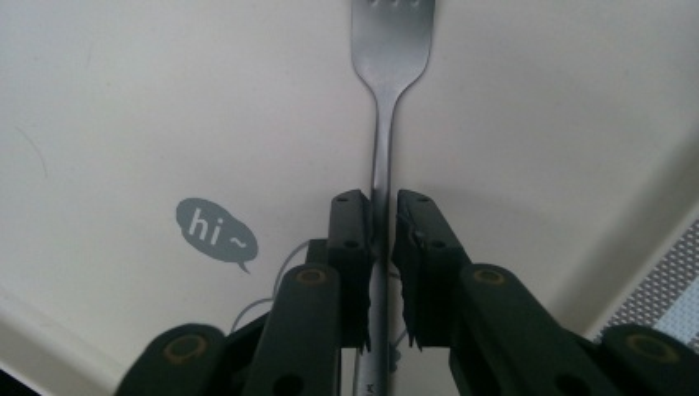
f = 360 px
Q: Give the pixel coordinates of the fork.
A: (391, 50)
Q: i need the depth for the spot at (635, 296)
Reply in plain English.
A: Estimated at 11.2 cm.
Q: Could you estimate how far the spot at (93, 345) is from the camera? Reply in plain English.
A: The camera is 14.0 cm from the spot at (93, 345).
